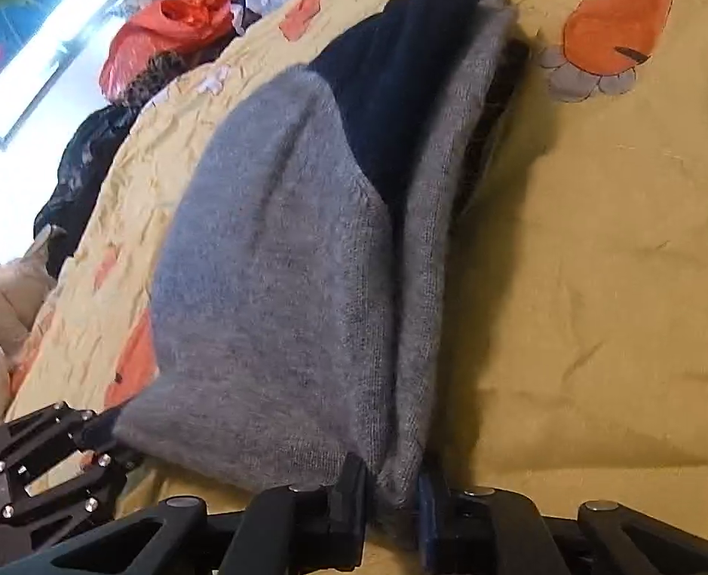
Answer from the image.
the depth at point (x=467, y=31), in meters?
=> 0.194 m
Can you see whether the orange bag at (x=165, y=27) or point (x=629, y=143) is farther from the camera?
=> the orange bag at (x=165, y=27)
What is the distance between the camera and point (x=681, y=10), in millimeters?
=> 178 mm
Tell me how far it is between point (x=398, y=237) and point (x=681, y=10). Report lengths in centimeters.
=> 15.2 cm
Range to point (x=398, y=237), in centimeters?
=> 17.0 cm
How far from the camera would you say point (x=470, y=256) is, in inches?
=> 7.6 in
